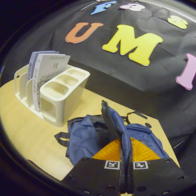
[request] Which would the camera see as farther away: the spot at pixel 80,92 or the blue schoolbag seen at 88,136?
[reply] spot at pixel 80,92
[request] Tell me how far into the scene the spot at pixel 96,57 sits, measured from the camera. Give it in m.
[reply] 0.588
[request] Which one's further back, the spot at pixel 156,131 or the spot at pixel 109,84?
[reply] spot at pixel 109,84
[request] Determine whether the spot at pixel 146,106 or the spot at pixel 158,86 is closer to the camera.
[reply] spot at pixel 158,86
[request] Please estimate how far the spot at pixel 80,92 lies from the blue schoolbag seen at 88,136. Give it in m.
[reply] 0.230
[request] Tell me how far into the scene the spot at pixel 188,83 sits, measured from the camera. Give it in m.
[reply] 0.358
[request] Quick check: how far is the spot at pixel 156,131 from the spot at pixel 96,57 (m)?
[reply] 0.702
